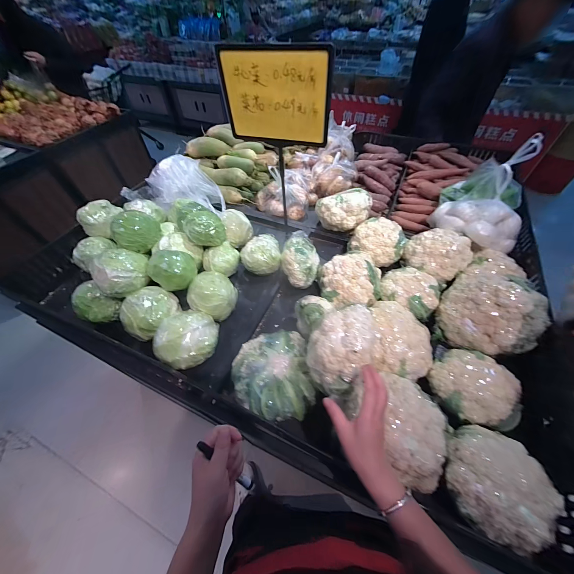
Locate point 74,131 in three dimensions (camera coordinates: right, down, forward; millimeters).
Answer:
(-1493, -1091, 1711)

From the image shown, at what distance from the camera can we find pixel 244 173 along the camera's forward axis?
1125 mm

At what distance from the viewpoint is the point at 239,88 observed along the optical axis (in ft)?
2.140

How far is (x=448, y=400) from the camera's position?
58.8cm

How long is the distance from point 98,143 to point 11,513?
7.754ft

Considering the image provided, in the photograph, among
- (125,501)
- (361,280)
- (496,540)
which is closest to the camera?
(496,540)

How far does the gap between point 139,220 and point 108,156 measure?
5.411ft

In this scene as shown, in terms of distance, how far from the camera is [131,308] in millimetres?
699

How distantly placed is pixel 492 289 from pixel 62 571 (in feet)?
7.820

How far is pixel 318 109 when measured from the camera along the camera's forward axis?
2.078 ft

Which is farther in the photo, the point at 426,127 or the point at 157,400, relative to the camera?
the point at 157,400

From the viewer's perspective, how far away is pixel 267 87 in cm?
63.2

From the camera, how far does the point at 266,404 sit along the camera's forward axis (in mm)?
541

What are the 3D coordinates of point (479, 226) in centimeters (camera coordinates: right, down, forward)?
(62.7, -19.6, 79.3)

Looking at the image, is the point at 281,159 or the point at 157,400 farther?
the point at 157,400

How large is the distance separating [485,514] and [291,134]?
0.957 m

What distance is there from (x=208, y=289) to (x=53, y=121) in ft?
6.882

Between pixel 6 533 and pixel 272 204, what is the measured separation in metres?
2.156

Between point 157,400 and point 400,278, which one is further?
point 157,400

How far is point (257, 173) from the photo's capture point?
1.212 metres

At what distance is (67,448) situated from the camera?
4.824 ft

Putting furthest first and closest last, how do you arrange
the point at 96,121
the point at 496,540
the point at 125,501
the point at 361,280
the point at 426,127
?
the point at 96,121 > the point at 125,501 > the point at 426,127 > the point at 361,280 > the point at 496,540

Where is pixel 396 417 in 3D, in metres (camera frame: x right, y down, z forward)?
(0.219, 0.261, 0.487)
